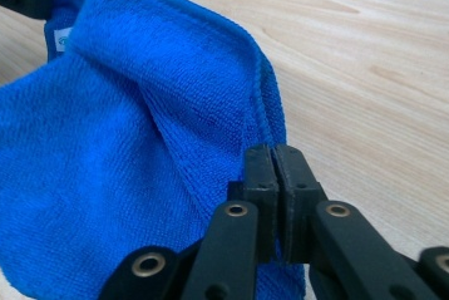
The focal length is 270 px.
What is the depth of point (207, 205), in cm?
12.4
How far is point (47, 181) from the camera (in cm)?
14.9
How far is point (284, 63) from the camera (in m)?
0.195
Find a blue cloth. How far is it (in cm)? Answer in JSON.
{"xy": [118, 133], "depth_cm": 15.6}
